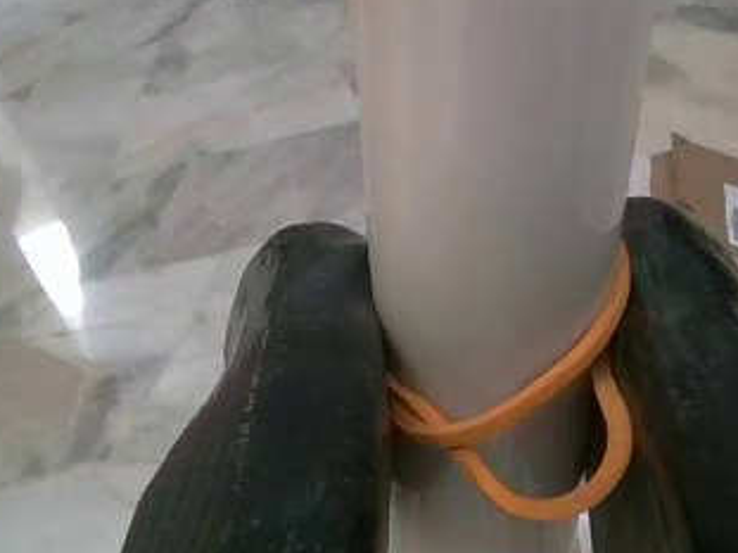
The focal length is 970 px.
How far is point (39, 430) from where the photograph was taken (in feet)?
4.221

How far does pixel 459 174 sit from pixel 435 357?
17mm

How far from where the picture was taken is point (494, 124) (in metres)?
0.063

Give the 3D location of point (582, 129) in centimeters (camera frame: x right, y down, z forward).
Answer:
(1.4, -1.0, 6.4)

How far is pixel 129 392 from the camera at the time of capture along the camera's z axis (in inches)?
50.88

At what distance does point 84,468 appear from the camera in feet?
3.982

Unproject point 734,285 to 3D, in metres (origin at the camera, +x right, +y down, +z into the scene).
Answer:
(0.030, 0.001, 0.077)

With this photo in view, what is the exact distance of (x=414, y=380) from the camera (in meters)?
0.079

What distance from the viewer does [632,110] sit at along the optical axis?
0.068 meters

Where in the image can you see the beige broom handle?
(499, 3)

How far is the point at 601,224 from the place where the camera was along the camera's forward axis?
0.070 meters

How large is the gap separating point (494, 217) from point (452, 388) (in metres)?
0.017

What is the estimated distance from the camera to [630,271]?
7.6 cm
